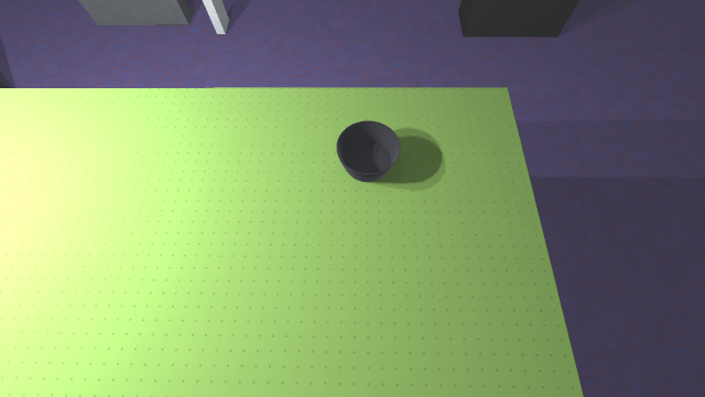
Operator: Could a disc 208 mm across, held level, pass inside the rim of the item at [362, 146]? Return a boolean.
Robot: False
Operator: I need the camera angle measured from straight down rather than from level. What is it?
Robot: 26°.
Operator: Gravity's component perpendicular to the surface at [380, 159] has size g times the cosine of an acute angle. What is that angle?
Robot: 0°.
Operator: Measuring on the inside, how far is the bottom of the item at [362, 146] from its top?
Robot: 44 mm.
